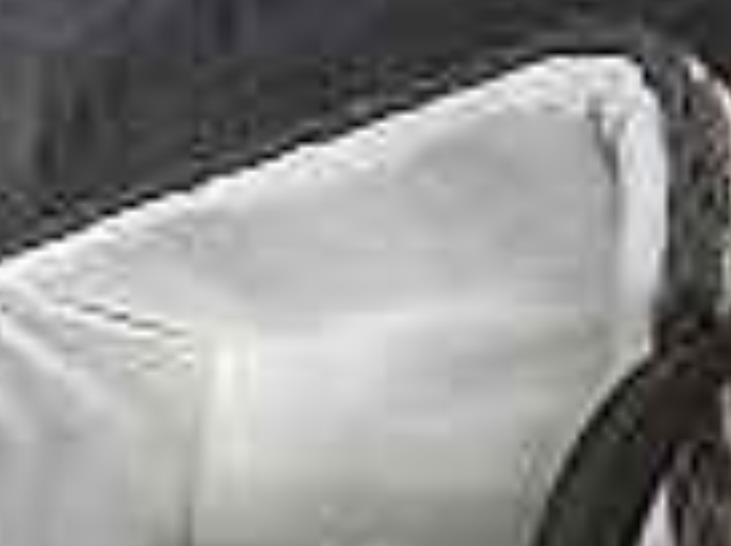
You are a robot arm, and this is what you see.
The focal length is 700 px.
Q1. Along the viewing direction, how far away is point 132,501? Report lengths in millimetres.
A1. about 411 millimetres

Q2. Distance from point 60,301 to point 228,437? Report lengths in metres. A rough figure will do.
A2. about 0.12 metres

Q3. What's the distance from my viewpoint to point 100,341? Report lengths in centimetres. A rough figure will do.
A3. about 41 centimetres

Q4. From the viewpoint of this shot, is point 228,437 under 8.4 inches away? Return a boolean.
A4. false

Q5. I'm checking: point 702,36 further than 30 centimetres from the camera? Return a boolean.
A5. true

